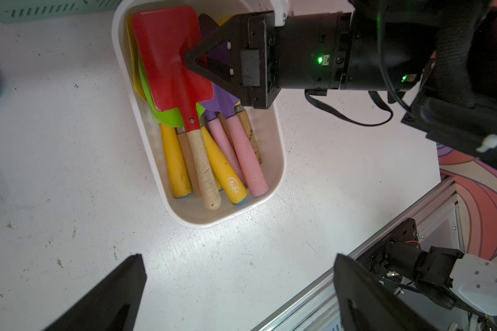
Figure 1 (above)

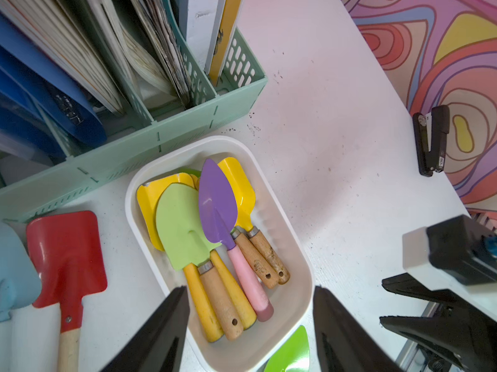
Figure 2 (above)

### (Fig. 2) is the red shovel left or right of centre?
left

